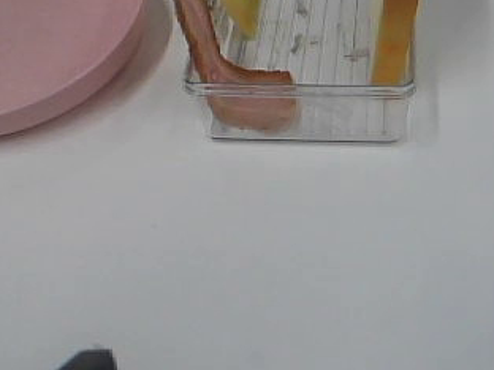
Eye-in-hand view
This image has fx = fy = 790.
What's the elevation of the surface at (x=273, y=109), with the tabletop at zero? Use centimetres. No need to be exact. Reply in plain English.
It's 3 centimetres up.
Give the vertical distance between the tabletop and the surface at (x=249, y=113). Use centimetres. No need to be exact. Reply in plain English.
It's 2 centimetres up.
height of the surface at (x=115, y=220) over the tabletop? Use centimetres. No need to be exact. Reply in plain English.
It's 0 centimetres up.
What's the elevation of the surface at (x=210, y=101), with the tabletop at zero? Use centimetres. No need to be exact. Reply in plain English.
Its height is 3 centimetres.
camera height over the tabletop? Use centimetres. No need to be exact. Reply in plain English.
The camera is at 35 centimetres.
